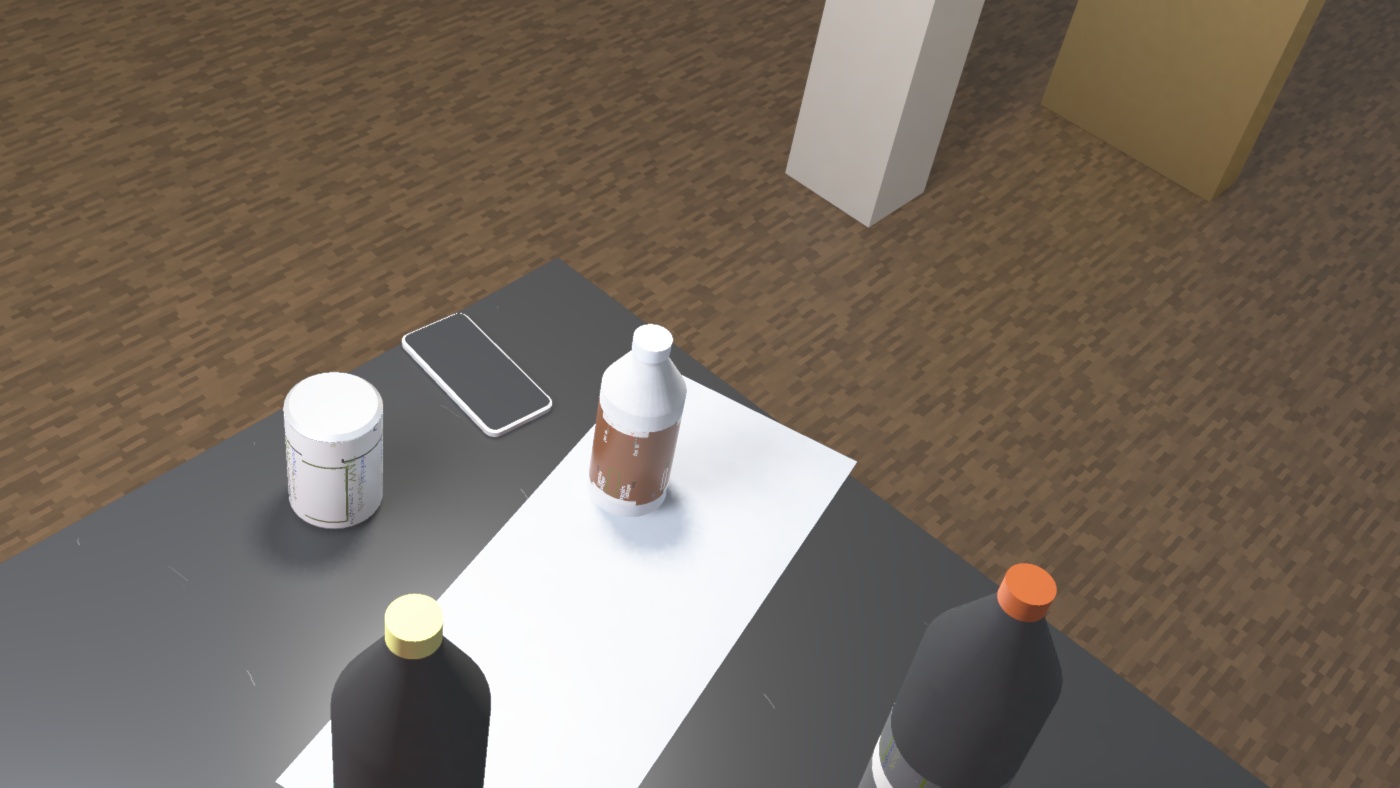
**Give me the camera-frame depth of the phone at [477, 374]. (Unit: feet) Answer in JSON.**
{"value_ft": 4.4}

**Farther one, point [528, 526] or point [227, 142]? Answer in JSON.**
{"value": "point [227, 142]"}

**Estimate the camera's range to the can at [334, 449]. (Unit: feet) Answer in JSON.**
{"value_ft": 3.7}

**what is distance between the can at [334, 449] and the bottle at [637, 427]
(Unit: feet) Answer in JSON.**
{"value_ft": 0.8}

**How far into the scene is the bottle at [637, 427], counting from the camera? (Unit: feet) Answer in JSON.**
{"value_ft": 3.9}

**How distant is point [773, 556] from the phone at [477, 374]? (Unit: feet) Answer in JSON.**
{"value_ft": 1.0}

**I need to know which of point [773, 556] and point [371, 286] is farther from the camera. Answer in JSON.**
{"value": "point [371, 286]"}

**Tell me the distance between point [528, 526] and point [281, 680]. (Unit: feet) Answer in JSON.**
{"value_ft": 0.8}

